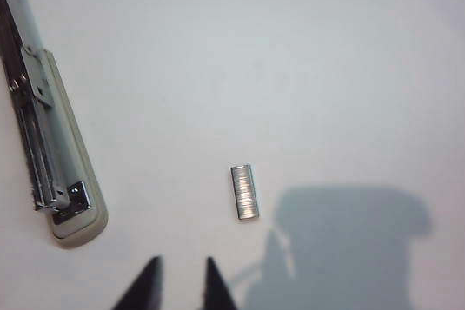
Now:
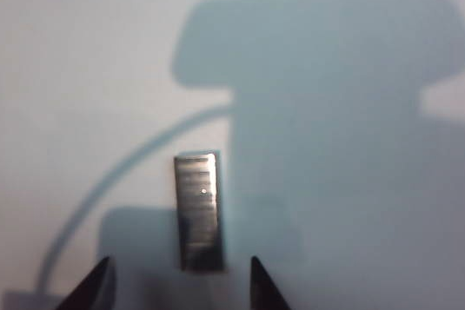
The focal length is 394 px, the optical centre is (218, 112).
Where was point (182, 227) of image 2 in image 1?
[235, 198]
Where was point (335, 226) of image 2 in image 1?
[305, 190]
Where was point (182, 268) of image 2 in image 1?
[236, 219]
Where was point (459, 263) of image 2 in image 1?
[363, 199]
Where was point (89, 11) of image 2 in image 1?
[185, 110]
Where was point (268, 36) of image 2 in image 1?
[265, 112]
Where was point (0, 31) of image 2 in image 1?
[144, 123]
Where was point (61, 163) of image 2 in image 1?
[174, 178]
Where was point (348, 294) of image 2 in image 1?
[316, 222]
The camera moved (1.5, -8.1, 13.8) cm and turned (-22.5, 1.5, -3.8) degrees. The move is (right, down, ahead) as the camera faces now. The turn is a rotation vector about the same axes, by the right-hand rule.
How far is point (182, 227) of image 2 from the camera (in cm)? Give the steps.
Match in image 1: (235, 198)
Lens distortion: small
With the camera's turn undone = (235, 198) rotated by (22.5, -1.5, 3.8) degrees = (224, 42)
Disparity in y = 42 − 227 = -185 px
Pixels from centre = 42 − 112 = -70 px
Depth = (focal length × move down − pixels from centre × move ahead) / disparity = (394 × (-8.1) − (-70) × 13.8) / (-185) = (-3191.4 − (-966)) / (-185) = -2225.4 / (-185) = 12.0 cm
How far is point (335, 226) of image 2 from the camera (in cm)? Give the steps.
Match in image 1: (305, 190)
Lens distortion: small
With the camera's turn undone = (305, 190) rotated by (22.5, -1.5, 3.8) degrees = (294, 39)
Disparity in y = 39 − 226 = -187 px
Pixels from centre = 39 − 112 = -73 px
Depth = (focal length × move down − pixels from centre × move ahead) / disparity = (394 × (-8.1) − (-73) × 13.8) / (-187) = (-3191.4 − (-1007.4)) / (-187) = -2184 / (-187) = 11.7 cm
